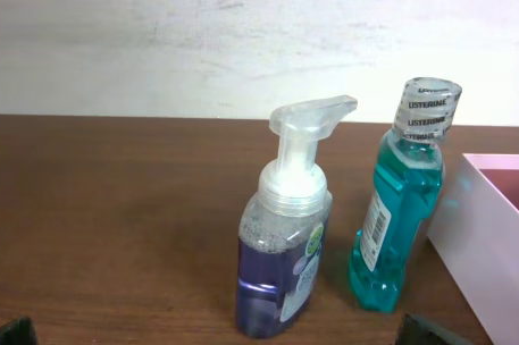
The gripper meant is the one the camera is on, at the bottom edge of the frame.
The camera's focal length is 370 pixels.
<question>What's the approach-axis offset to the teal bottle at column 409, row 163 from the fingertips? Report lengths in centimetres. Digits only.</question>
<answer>15</answer>
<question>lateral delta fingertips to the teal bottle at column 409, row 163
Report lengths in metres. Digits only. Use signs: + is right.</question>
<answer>+0.12</answer>
